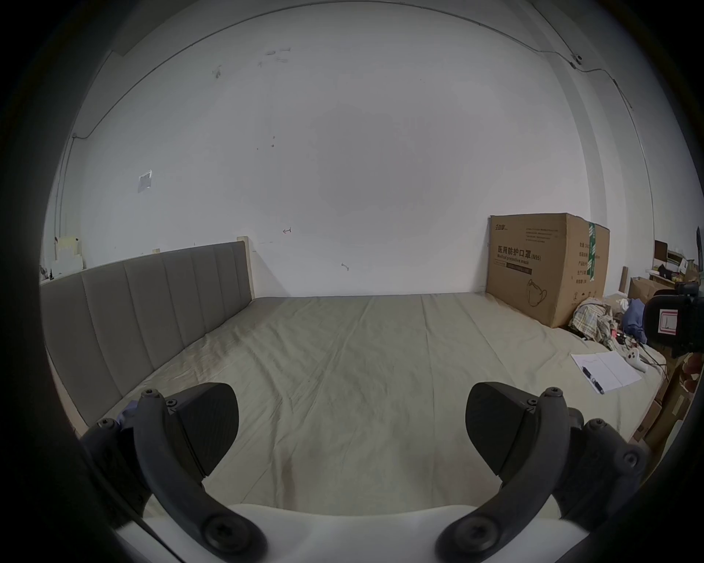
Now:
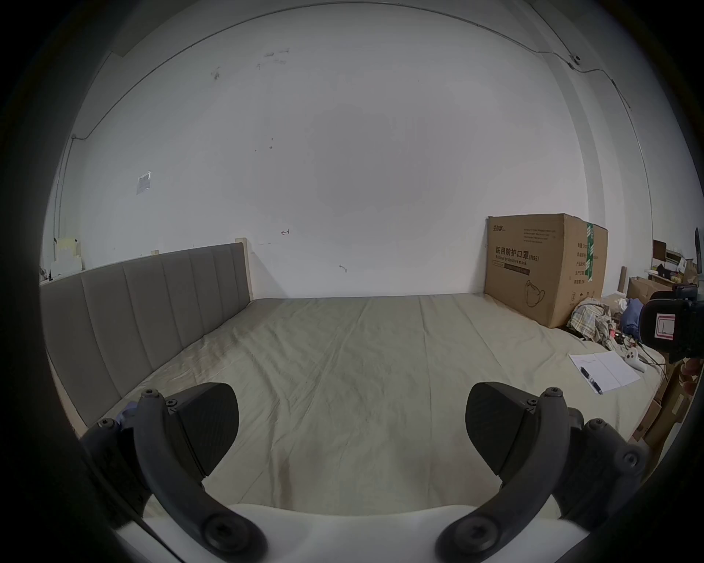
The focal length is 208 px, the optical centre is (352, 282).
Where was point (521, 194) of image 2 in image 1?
[523, 193]
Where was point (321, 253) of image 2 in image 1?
[323, 252]
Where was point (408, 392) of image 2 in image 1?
[411, 391]
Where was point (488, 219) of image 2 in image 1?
[491, 218]
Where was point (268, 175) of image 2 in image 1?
[270, 174]
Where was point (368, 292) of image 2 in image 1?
[370, 291]
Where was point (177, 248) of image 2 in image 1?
[178, 246]
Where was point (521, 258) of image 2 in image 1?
[524, 257]
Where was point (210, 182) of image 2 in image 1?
[212, 181]
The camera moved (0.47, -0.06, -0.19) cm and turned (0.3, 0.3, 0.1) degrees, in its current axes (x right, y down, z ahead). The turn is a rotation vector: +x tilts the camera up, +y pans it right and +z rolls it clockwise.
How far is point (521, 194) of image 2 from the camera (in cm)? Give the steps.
Same point in image 1: (523, 193)
Lens distortion: too large to triangulate
Estimated depth ≈ 103.4 cm
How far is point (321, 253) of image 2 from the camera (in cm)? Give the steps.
Same point in image 1: (323, 252)
Lens distortion: small
With the camera's turn undone = (323, 252) rotated by (-0.3, -0.3, -0.1) degrees = (322, 253)
Parallax in x = 322 - 321 = 1 px, too small to triangulate
Estimated depth ≈ 118.6 cm
